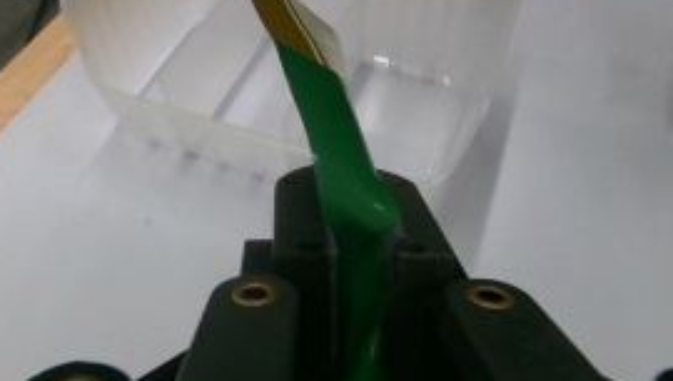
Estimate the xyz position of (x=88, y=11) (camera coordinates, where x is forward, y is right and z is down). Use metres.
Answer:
(0.316, -0.146, -0.105)

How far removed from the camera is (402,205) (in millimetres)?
102

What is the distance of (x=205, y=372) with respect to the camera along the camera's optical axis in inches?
2.40

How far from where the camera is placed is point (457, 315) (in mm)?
75

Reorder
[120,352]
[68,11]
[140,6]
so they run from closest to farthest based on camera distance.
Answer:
[120,352] → [68,11] → [140,6]

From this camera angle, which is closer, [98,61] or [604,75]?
[98,61]

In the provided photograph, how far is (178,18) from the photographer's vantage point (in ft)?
1.308

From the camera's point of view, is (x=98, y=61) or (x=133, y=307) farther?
(x=98, y=61)

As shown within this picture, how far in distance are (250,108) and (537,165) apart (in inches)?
7.58

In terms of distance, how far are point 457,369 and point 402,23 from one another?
1.081 ft

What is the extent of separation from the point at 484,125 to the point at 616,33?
15.1 cm

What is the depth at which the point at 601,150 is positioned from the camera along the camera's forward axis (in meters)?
0.362

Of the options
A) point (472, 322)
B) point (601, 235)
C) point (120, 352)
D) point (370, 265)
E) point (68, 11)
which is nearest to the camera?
point (472, 322)

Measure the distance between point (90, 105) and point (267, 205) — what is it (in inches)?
6.07

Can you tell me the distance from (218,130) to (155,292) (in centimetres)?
9.7

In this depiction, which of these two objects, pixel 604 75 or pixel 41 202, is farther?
pixel 604 75

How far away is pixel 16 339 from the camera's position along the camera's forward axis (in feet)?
0.893

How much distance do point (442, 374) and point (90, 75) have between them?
0.301 meters

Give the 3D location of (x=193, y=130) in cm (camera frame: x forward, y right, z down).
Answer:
(31.6, -8.4, -3.5)

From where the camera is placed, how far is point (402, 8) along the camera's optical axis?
14.38 inches

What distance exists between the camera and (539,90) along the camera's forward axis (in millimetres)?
394

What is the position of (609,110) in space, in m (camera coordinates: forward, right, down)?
(0.384, 0.186, -0.054)

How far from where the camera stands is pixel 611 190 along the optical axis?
0.343 meters
